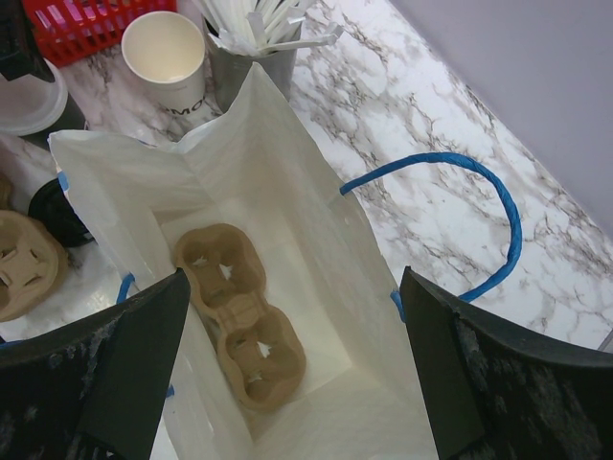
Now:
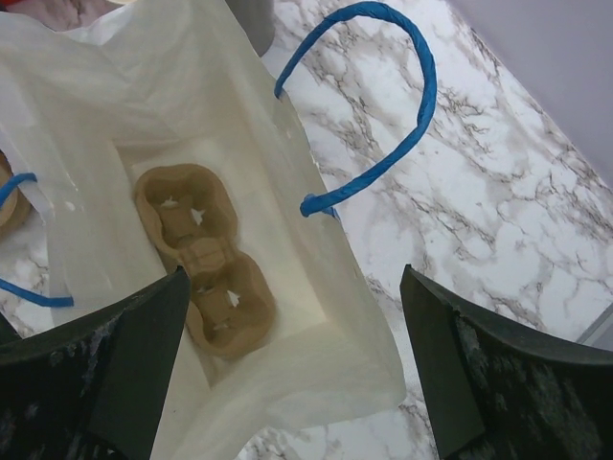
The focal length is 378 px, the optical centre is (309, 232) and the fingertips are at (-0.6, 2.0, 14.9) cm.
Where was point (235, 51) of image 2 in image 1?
[291, 142]
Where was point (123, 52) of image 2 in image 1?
[197, 154]
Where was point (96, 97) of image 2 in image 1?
[160, 185]
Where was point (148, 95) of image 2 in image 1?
[203, 178]
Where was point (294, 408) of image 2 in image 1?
out of view
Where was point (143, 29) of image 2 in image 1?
[217, 135]
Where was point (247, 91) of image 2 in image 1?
[299, 176]
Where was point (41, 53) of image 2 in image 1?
[121, 155]
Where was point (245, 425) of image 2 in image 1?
out of view
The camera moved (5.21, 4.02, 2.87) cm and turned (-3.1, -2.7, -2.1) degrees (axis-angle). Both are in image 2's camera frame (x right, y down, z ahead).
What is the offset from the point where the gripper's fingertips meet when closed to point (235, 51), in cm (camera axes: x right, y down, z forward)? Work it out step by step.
Same point in image 1: (291, 142)
Lens distortion: small
Corrected for the turn = (291, 142) rotated by (3.1, 2.7, 2.1) degrees = (312, 120)
Disparity in x = 312 - 235 = 77 px
Pixels from centre = 312 - 309 = 3 px
Depth = (focal length * move right - pixels from centre * move ahead) / disparity = (378 * 5.21 - 3 * 2.87) / 77 = (1969.38 - 8.61) / 77 = 1960.77 / 77 = 25.5 cm
Right of the camera = (x - centre x) * depth / focal length = (235 - 309) * 25.5 / 378 = -5.0 cm
Down from the camera = (y - centre y) * depth / focal length = (51 - 232) * 25.5 / 378 = -12.2 cm
Offset = (right, down, depth) - fingertips = (-5.0, -12.2, 25.5) - (-0.6, 2.0, 14.9) = (-4.4, -14.2, 10.6) cm
Would closing now pinch that exact spot? no
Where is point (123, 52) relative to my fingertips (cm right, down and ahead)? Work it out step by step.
Same point in image 1: (197, 154)
Lens distortion: small
Corrected for the turn = (197, 154) rotated by (3.1, 2.7, 2.1) degrees = (218, 130)
Disparity in x = 218 - 123 = 95 px
Pixels from centre = 218 - 309 = -91 px
Depth = (focal length * move right - pixels from centre * move ahead) / disparity = (378 * 5.21 - (-91) * 2.87) / 95 = (1969.38 - (-261.17)) / 95 = 2230.55 / 95 = 23.5 cm
Right of the camera ~ -11.8 cm
Down from the camera ~ -11.4 cm
Offset = (right, down, depth) - fingertips = (-11.8, -11.4, 23.5) - (-0.6, 2.0, 14.9) = (-11.2, -13.4, 8.6) cm
Would closing now pinch that exact spot? no
